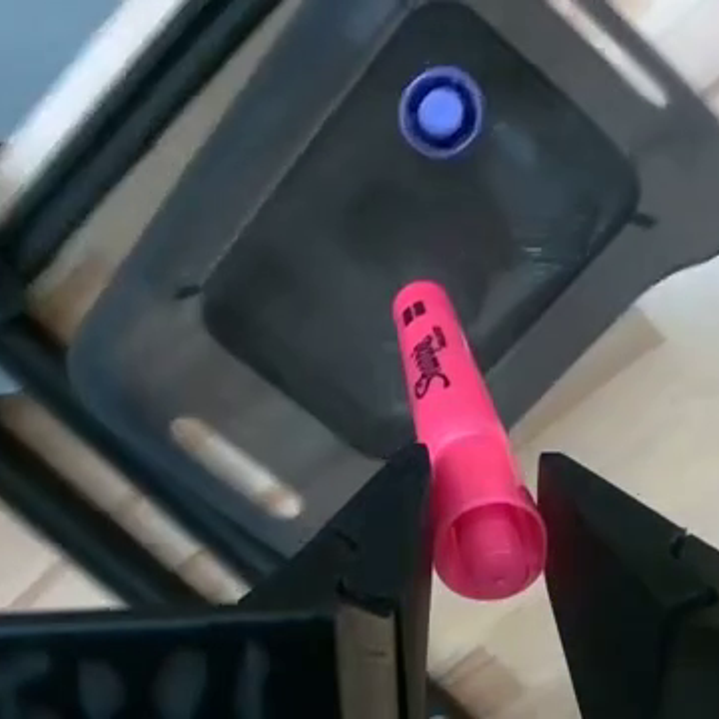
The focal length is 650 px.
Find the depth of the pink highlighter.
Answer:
0.10 metres
